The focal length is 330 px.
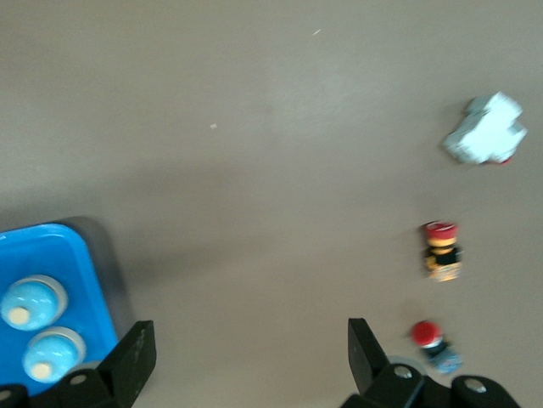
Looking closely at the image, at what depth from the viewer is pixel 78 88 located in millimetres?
374

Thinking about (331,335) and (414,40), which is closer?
(414,40)

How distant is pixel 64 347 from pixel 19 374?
0.10 meters

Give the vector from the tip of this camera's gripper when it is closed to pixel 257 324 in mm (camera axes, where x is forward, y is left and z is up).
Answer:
(293, 11, -106)

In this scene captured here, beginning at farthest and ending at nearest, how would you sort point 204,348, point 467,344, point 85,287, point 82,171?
point 467,344 > point 204,348 > point 85,287 > point 82,171

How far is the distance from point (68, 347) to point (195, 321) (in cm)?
15.5

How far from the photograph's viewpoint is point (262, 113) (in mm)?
403

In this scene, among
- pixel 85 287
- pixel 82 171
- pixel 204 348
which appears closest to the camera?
pixel 82 171

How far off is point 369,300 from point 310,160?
0.721 ft

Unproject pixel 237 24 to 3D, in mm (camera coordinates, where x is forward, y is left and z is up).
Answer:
(380, 42, 211)

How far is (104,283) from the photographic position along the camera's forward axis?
42.1 cm

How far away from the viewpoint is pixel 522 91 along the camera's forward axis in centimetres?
43.5

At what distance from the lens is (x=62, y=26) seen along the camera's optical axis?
360 millimetres

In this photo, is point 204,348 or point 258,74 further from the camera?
point 204,348

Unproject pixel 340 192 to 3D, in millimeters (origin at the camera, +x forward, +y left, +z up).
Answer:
(434, -89, 17)

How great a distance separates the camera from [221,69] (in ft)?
1.27

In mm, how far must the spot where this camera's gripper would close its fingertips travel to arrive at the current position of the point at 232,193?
268

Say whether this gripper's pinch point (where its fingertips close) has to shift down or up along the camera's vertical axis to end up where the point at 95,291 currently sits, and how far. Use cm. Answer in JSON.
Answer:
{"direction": "down", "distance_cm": 4.4}

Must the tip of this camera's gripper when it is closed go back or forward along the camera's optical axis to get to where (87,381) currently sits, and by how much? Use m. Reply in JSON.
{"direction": "back", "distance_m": 0.062}

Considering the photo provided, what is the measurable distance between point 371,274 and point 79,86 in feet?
1.44

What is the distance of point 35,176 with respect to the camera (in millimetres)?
386

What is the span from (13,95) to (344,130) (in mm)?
389

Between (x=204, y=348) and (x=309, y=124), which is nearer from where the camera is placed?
(x=309, y=124)

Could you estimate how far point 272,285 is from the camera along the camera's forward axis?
1.470 ft

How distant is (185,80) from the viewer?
38.6 centimetres

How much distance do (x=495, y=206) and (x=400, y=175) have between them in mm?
153

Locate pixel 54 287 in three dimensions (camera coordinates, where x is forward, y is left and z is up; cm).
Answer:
(39.7, 26.7, -10.1)
